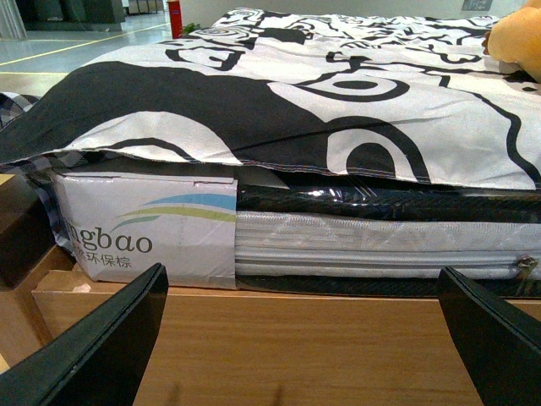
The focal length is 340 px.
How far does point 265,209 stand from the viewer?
21.7cm

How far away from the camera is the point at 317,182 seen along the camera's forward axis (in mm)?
217

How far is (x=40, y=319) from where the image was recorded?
24.9 cm

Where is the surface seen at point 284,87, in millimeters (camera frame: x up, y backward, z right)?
(91, -255, 11)

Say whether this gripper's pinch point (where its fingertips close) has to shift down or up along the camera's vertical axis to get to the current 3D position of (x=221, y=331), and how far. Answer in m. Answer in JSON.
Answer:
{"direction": "down", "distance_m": 0.074}

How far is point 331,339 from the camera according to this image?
10.33 inches

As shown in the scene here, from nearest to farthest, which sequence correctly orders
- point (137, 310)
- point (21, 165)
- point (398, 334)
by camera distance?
point (137, 310), point (21, 165), point (398, 334)

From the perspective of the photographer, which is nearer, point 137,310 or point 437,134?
point 137,310

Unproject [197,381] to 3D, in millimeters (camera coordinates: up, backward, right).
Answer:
(-148, -286, -62)

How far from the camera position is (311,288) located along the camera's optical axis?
243 millimetres

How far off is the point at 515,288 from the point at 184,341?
0.252 m

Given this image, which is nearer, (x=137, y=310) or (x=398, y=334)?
(x=137, y=310)

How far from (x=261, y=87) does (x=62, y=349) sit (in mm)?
228

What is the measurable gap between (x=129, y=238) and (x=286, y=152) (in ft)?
0.390

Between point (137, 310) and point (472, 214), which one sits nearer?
point (137, 310)

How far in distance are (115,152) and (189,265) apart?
88 mm

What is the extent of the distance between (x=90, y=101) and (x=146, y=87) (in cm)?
3.9

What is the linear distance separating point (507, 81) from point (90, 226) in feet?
1.364

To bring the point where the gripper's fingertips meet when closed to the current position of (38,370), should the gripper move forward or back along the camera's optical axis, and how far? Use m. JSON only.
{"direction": "back", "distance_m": 0.042}

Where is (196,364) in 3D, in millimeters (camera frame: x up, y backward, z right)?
(-128, -276, -61)

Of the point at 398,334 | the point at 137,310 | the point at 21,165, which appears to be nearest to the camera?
the point at 137,310

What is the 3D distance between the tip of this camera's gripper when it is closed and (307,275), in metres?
0.144

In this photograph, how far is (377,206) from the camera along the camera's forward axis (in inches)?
8.46

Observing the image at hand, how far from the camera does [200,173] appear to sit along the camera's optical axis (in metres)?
0.213

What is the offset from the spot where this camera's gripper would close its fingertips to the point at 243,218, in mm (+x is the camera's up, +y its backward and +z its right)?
(14, -117, -26)

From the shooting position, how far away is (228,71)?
0.972ft

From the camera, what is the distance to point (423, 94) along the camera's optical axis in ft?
0.810
